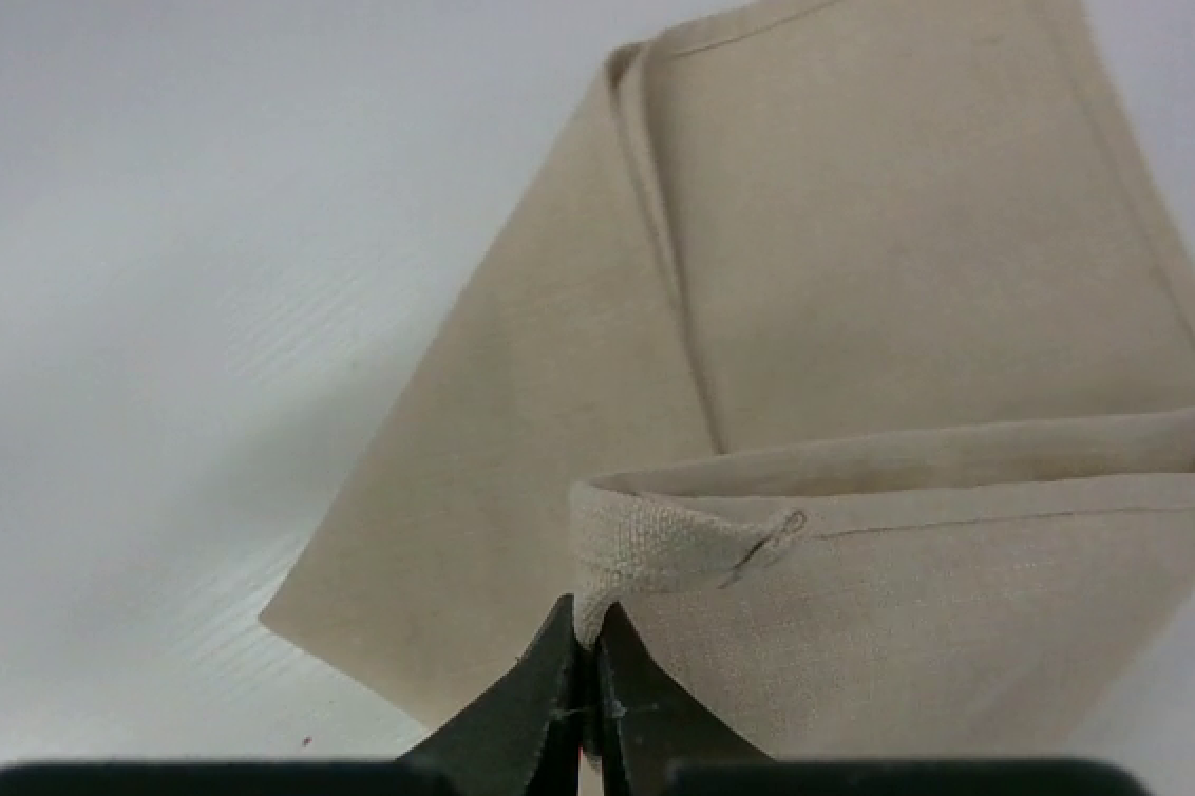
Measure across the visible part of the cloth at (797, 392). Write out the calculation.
Physical size: about 25.2 cm
Opposite edges: (513, 216), (1162, 620)
Apparent size = sqrt((1162 - 513)^2 + (620 - 216)^2) = 764 px
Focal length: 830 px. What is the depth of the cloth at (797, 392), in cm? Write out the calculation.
Distance = focal length * physical size / apparent size = 830 * 25.2 / 764 = 27.4 cm
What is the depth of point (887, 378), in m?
0.28
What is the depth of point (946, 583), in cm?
22.6
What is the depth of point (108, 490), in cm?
30.6
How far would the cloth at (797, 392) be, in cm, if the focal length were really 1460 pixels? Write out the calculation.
Distance = focal length * physical size / apparent size = 1460 * 25.2 / 764 = 48.2 cm
